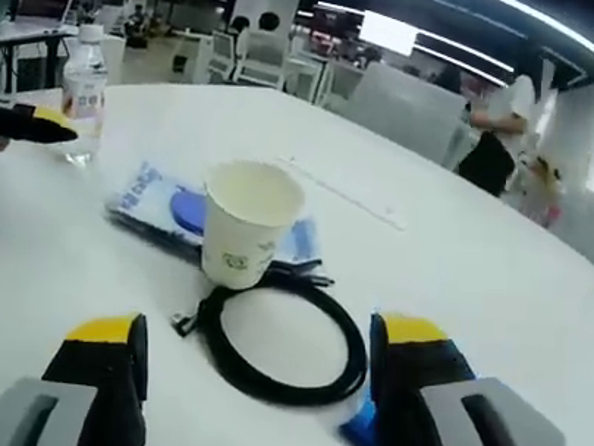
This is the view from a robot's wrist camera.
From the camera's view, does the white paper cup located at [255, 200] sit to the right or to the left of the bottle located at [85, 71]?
Right.
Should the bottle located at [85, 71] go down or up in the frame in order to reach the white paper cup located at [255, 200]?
Down.
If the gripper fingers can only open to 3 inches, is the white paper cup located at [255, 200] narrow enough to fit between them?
Yes.
